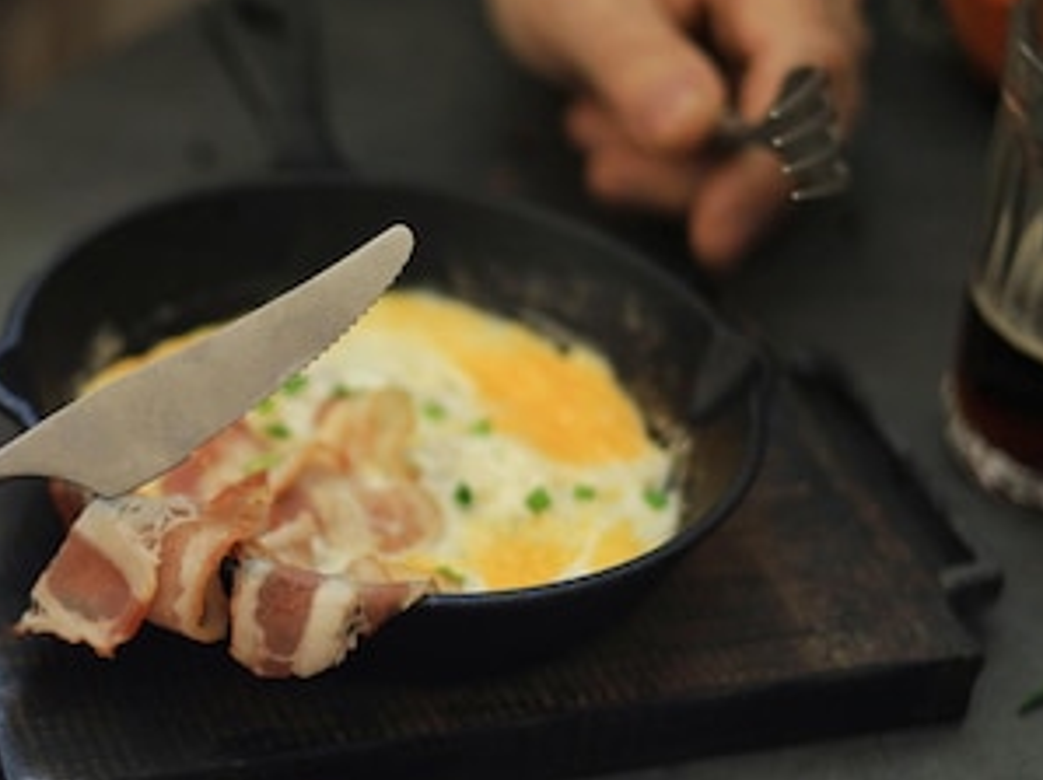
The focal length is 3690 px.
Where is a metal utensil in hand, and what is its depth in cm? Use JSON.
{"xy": [152, 400], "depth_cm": 79.6}
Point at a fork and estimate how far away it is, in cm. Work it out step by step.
Position in the image: (799, 134)
Opposite edges: (775, 103), (838, 194)
Size in pixels = √((838 - 775)² + (194 - 103)²) = 111 px
True size ≈ 2.8 cm
Depth = focal length × true size / size in pixels = 3690 × 2.8 / 111 = 93.1 cm
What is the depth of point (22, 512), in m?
0.856
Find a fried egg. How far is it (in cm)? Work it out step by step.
Position in the image: (495, 442)
Opposite edges: (327, 351), (666, 536)
Size in pixels = √((666 - 327)² + (536 - 351)²) = 386 px
True size ≈ 9.3 cm
Depth = focal length × true size / size in pixels = 3690 × 9.3 / 386 = 88.9 cm
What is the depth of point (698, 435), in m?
0.886
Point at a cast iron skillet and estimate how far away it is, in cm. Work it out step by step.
Position in the image: (456, 260)
Opposite edges: (120, 218), (750, 484)
Size in pixels = √((750 - 120)² + (484 - 218)²) = 684 px
True size ≈ 17.0 cm
Depth = focal length × true size / size in pixels = 3690 × 17.0 / 684 = 91.7 cm
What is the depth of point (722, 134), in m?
0.965
